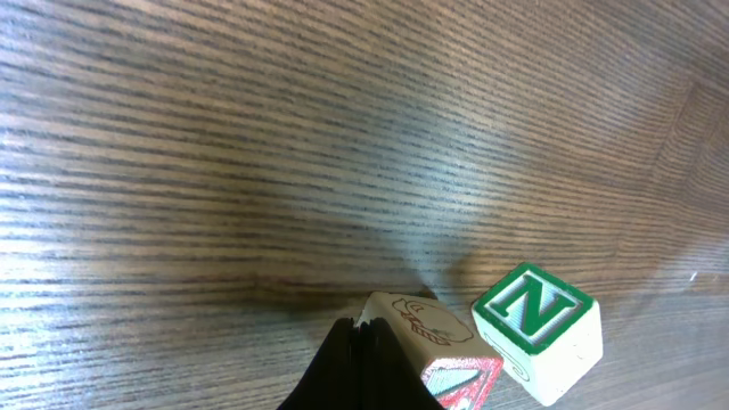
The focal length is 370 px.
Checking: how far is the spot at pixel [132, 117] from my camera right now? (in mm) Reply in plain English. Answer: Relative to the camera, the spot at pixel [132, 117] sits at a depth of 70 mm.
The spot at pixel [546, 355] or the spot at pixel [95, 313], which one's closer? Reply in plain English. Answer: Of the spot at pixel [95, 313] and the spot at pixel [546, 355], the camera is closer to the spot at pixel [95, 313].
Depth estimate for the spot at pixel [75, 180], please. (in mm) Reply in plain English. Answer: The photo places the spot at pixel [75, 180] at a depth of 69 mm.
